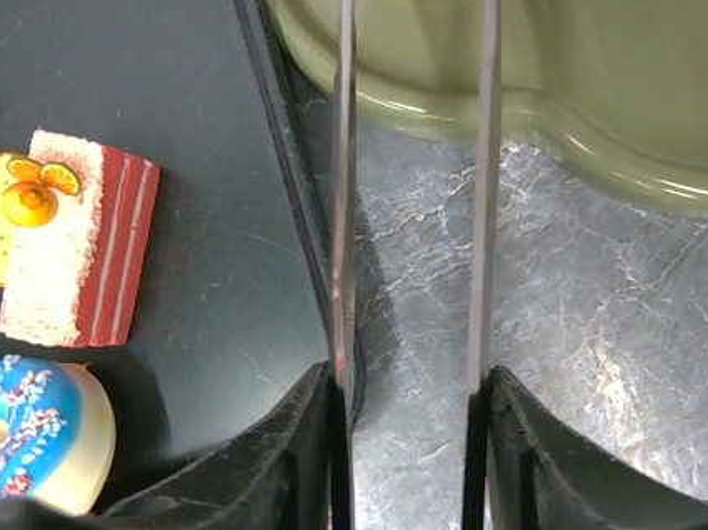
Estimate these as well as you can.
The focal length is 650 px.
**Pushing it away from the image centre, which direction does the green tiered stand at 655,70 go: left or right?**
right

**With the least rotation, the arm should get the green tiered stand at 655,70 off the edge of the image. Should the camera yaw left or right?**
left

